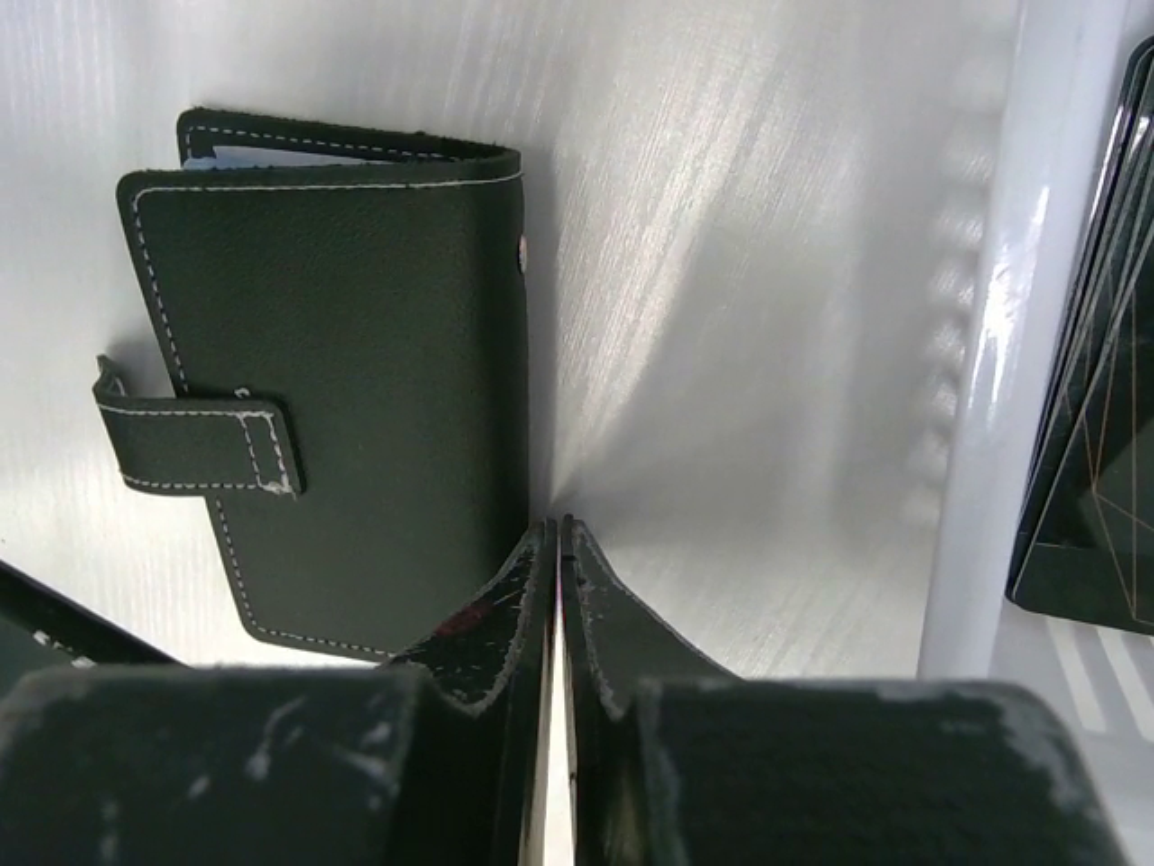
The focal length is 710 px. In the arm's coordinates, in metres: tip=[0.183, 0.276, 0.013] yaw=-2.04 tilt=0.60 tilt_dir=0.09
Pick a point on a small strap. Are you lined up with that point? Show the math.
Small strap: pixel (186, 446)
Where the gripper would land if lowered straight down: (562, 531)
Error right in the image ≈ -0.071 m
Error up in the image ≈ 0.019 m
Image right, in the arm's axes = (cos(yaw), sin(yaw)) = (cos(-2.04), sin(-2.04)) = (-0.452, -0.892)
Image up, in the arm's axes = (-sin(yaw), cos(yaw)) = (0.892, -0.452)
Move = error right · image right + error up · image up = -0.071 · (-0.452, -0.892) + 0.019 · (0.892, -0.452) = (0.049, 0.055) m
New position = tip + move = (0.183, 0.276) + (0.049, 0.055) = (0.232, 0.331) m
Distance to move = √(0.049² + 0.055²) = 0.074 m
Lined up (within 0.02 m)? 0.074 ≥ 0.02, so no
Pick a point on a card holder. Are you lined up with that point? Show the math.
Card holder: pixel (334, 305)
Where the gripper would land if lowered straight down: (562, 531)
Error right in the image ≈ -0.034 m
Error up in the image ≈ 0.050 m
Image right, in the arm's axes = (cos(yaw), sin(yaw)) = (cos(-2.04), sin(-2.04)) = (-0.452, -0.892)
Image up, in the arm's axes = (-sin(yaw), cos(yaw)) = (0.892, -0.452)
Move = error right · image right + error up · image up = -0.034 · (-0.452, -0.892) + 0.050 · (0.892, -0.452) = (0.060, 0.008) m
New position = tip + move = (0.183, 0.276) + (0.060, 0.008) = (0.243, 0.284) m
Distance to move = √(0.060² + 0.008²) = 0.061 m
Lined up (within 0.02 m)? 0.061 ≥ 0.02, so no
